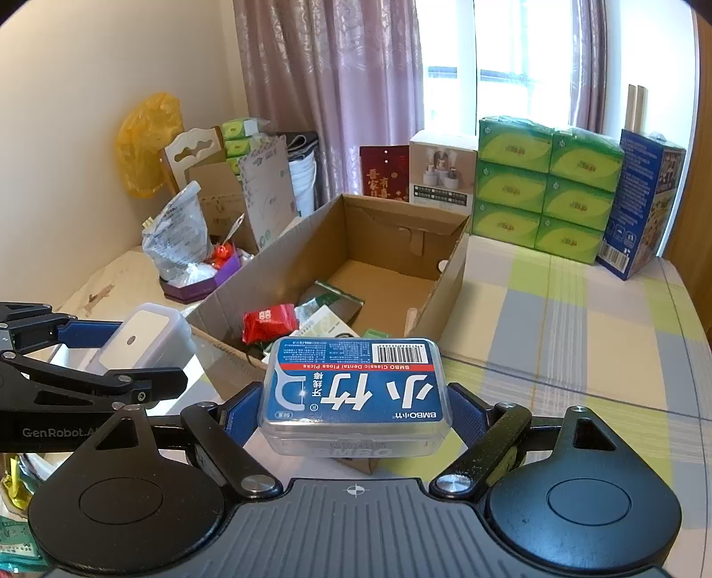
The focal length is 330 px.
The camera's distance to the cardboard box at x=443, y=161 comes out to 0.554 meters.
Comparing the blue label at x=322, y=380 with the red packet at x=384, y=165, the object at greater depth is the red packet.
Based on the photo, the length of the blue label at x=322, y=380 is estimated at 0.067 meters.
The blue label at x=322, y=380 and the red packet at x=384, y=165 sit about 0.574 meters from each other.
